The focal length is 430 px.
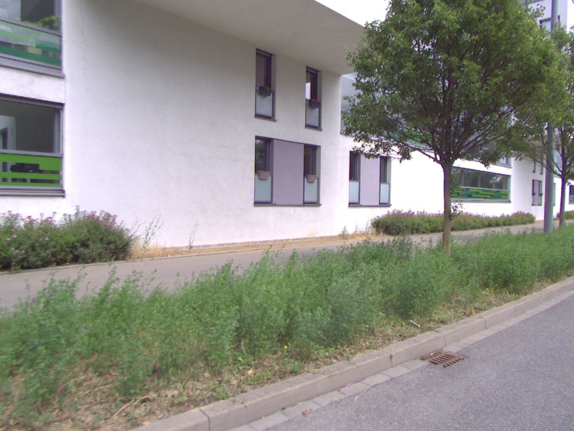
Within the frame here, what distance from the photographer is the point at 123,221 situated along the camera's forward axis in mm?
10874

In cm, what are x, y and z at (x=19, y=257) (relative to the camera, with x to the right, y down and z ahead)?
(-490, 73, 762)

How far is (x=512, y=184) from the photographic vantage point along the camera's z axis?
34585 mm

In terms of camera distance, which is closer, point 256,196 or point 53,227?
point 53,227

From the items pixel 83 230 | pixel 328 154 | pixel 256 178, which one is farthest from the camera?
pixel 328 154

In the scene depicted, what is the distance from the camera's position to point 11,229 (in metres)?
8.05

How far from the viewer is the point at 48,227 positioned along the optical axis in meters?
8.39

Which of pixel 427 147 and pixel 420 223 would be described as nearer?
pixel 427 147

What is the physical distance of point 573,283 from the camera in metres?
8.11

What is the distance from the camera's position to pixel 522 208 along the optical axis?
36.4 metres

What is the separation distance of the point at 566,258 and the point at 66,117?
36.1 feet

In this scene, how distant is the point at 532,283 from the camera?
7.44 metres

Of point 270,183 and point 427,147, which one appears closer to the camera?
point 427,147

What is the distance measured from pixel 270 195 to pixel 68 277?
8.20 m

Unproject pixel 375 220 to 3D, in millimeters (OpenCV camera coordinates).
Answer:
(3812, 191, 18798)

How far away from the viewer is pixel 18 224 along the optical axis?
29.7 ft

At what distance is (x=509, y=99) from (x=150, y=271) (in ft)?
24.4

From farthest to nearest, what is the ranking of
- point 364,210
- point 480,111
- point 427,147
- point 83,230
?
point 364,210 > point 427,147 > point 83,230 > point 480,111

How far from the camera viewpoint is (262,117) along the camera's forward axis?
47.0 feet

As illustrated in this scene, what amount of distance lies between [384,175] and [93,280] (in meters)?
16.2

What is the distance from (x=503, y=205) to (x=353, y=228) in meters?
19.6

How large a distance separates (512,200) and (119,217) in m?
32.6

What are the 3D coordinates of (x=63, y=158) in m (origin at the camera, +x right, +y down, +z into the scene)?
(-5.27, -1.28, 9.76)
